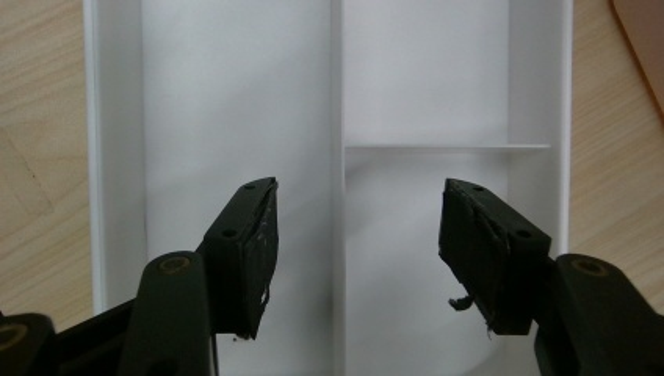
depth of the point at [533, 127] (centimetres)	14.5
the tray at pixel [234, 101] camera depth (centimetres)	13.4
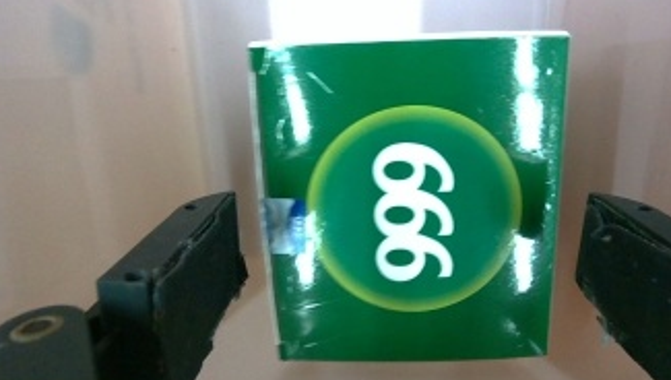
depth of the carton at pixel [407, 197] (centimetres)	11.6
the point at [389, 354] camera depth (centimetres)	12.7
